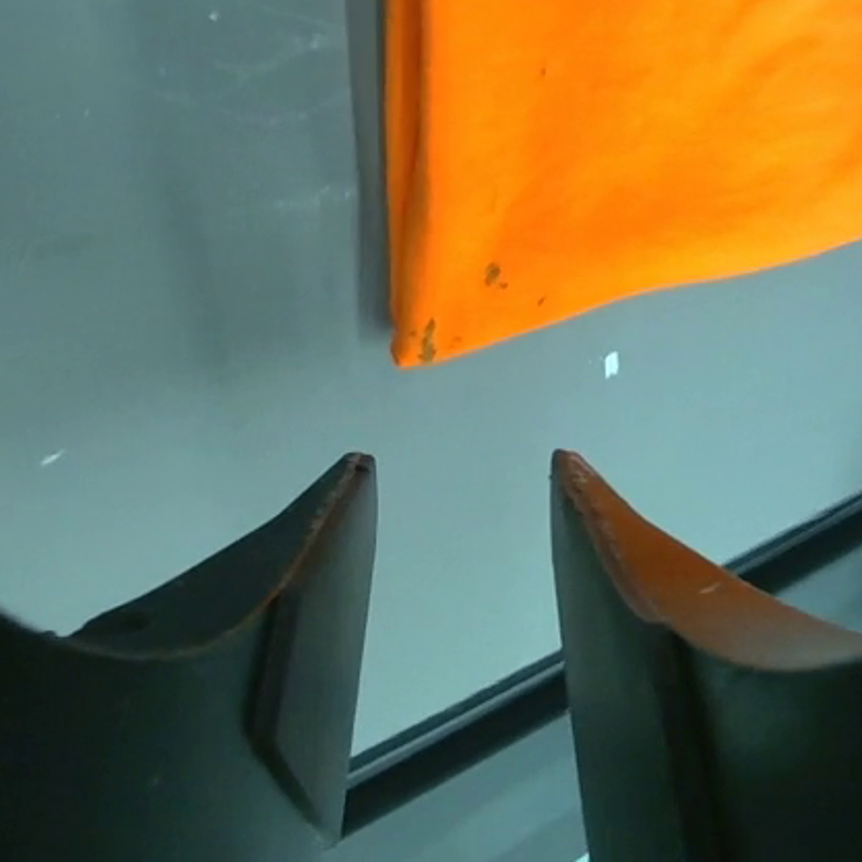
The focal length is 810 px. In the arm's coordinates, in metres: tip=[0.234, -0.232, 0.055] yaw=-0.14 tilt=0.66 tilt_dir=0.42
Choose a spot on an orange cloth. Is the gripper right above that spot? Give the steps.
Orange cloth: pixel (662, 77)
Spot straight below the gripper: (355, 369)
Offset right in the image ~ 0.069 m
Offset up in the image ~ 0.057 m
Image right, in the arm's axes = (cos(yaw), sin(yaw)) = (cos(-0.14), sin(-0.14)) = (0.990, -0.140)
Image up, in the arm's axes = (-sin(yaw), cos(yaw)) = (0.140, 0.990)
Move = offset right * image right + offset up * image up = 0.069 * (0.990, -0.140) + 0.057 * (0.140, 0.990) = (0.076, 0.047) m
Goal = tip + move = (0.234, -0.232) + (0.076, 0.047) = (0.310, -0.185) m
Length of the move = sqrt(0.076**2 + 0.047**2) = 0.089 m
Lined up (within 0.02 m)? 0.089 >= 0.02, so no
